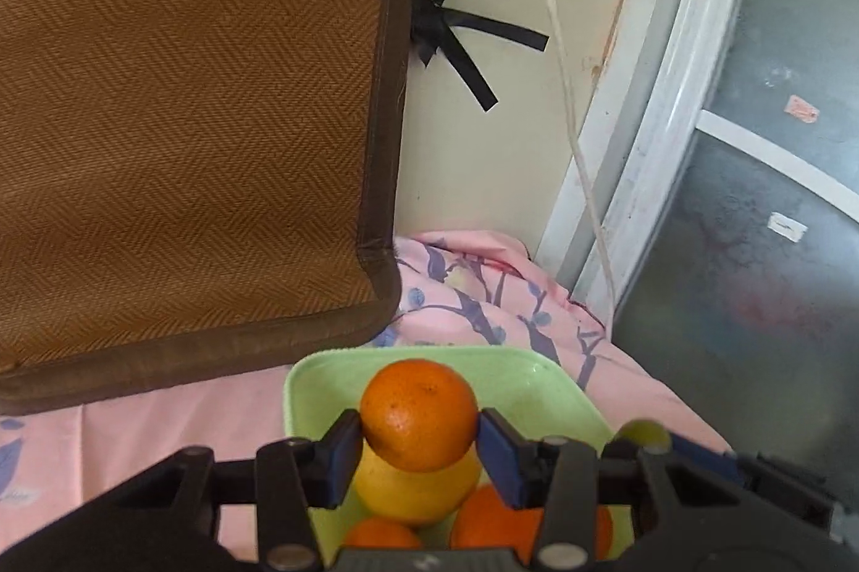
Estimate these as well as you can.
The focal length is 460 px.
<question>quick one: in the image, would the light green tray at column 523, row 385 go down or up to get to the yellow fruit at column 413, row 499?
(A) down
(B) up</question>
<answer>A</answer>
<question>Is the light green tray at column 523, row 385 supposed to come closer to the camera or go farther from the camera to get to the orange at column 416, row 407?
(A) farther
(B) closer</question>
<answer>B</answer>
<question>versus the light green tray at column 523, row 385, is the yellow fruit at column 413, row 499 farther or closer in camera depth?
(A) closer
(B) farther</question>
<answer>A</answer>
